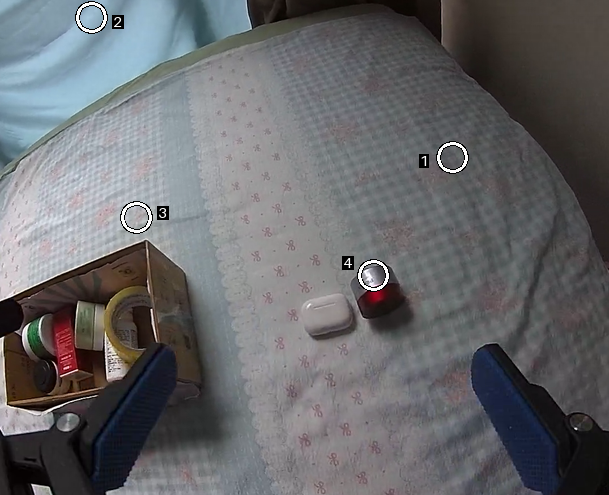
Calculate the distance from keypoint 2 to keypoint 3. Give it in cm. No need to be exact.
70

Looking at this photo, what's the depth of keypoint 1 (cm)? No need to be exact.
46

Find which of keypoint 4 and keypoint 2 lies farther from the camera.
keypoint 2

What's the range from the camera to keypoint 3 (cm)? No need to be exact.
53

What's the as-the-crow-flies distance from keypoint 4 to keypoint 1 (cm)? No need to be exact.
23

